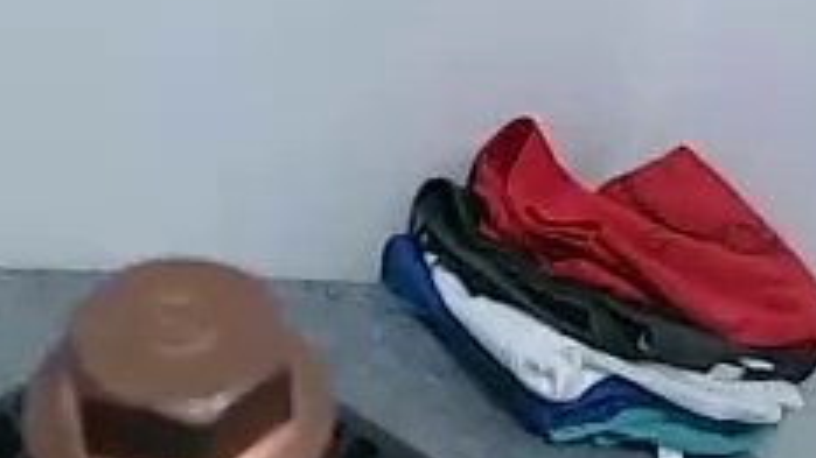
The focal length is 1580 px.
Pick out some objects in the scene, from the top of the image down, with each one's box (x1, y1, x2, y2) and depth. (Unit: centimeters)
blue cloth: [382, 234, 770, 458]; 71.9 cm
white cloth: [427, 255, 802, 427]; 71.0 cm

